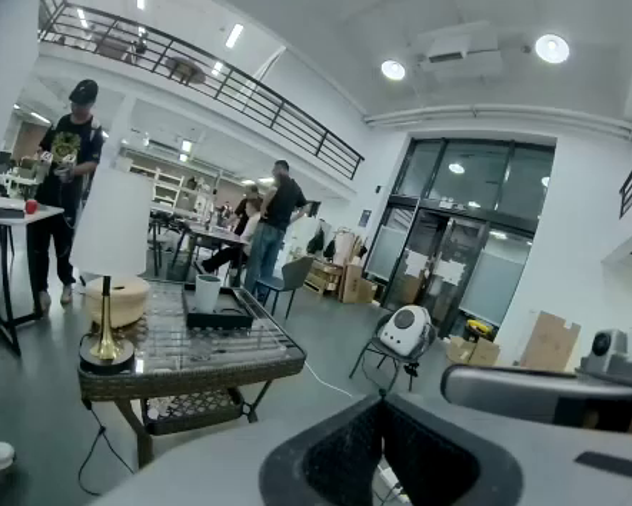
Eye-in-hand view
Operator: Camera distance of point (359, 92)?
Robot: ~5.05 meters
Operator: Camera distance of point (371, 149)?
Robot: ~5.91 meters
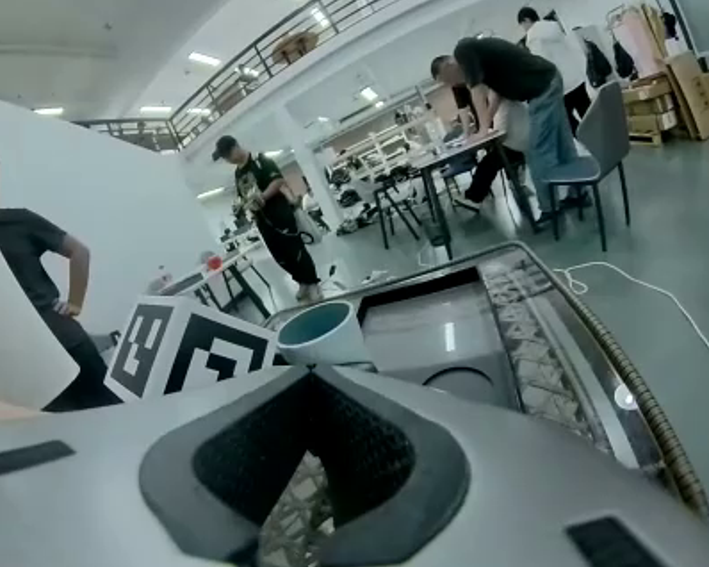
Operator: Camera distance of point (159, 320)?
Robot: ~0.12 meters
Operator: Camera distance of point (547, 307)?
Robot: ~0.35 meters
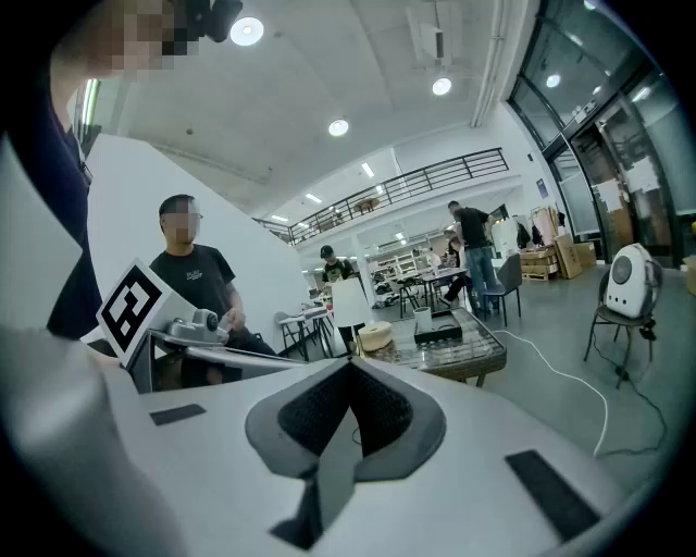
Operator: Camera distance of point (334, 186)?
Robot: ~6.66 meters
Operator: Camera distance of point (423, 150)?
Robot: ~4.15 meters
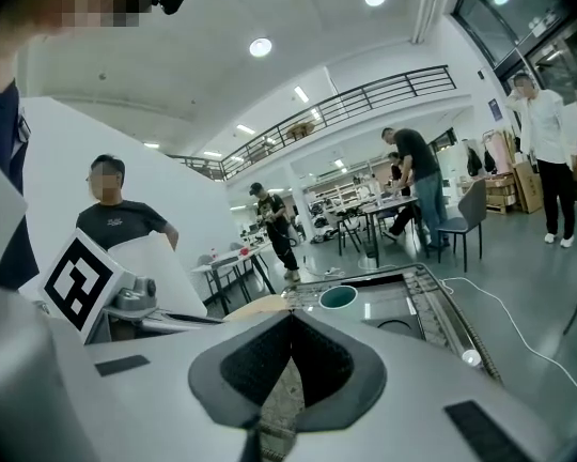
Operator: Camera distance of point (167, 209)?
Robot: ~2.02 meters
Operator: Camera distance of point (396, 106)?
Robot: ~2.80 meters
